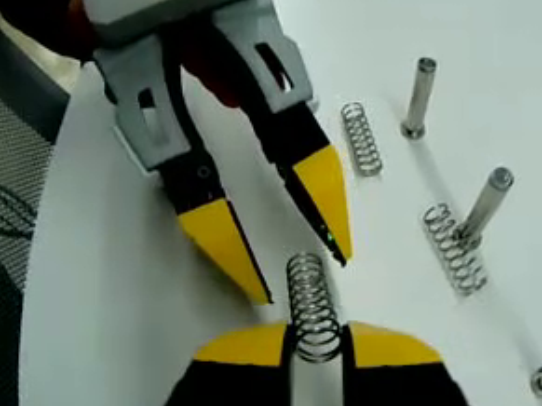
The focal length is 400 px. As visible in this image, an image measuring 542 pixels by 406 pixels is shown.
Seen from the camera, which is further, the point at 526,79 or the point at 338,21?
the point at 338,21

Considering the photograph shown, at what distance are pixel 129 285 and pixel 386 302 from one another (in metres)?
0.136

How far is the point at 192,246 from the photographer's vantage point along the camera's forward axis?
21.7cm

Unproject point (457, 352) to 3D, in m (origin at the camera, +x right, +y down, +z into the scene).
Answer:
(0.087, 0.077, 0.167)

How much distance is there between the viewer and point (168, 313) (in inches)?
7.72

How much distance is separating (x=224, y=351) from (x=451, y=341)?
5.17 inches

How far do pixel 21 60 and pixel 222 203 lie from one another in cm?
24.5

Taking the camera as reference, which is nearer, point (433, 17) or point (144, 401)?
point (144, 401)

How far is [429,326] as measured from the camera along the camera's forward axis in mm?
177

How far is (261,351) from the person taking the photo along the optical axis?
9.1 cm

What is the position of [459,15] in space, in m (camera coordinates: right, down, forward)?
(0.185, -0.182, 0.324)

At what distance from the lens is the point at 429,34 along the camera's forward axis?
0.308 m

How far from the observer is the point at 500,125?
9.48 inches

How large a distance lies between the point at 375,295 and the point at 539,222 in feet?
0.368

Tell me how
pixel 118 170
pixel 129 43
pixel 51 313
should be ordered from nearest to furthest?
pixel 129 43 < pixel 51 313 < pixel 118 170

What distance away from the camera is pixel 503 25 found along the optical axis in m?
0.311

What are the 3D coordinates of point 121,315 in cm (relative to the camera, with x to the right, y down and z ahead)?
(-8.1, 6.3, 19.7)

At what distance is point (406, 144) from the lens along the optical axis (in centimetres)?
24.1

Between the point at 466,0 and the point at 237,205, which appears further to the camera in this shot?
the point at 466,0

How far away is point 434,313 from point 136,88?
174 millimetres

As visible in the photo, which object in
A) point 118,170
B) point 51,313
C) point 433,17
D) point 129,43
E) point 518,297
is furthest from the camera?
point 433,17

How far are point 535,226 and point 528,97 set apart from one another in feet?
0.400

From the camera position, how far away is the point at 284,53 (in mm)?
162
